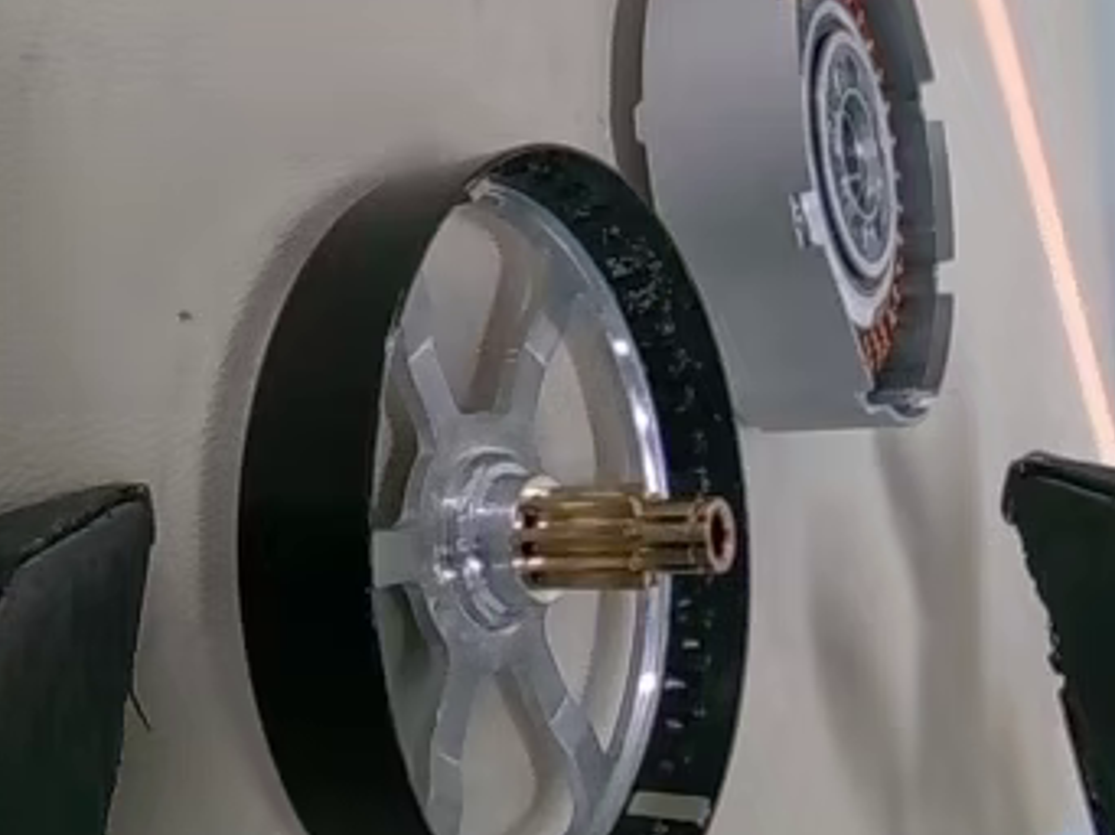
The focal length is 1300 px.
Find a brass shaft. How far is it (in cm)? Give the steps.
Position in the image: (630, 536)
Edge pixels: (513, 538), (738, 538)
Apparent size = 738 - 513 = 225 px
Actual size ≈ 2.3 cm
Depth = focal length · actual size / apparent size = 1300 · 2.3 / 225 = 13.3 cm
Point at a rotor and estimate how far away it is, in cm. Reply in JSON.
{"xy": [516, 556], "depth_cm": 13.5}
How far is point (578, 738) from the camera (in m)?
0.158
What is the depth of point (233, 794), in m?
0.114
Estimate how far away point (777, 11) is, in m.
0.188
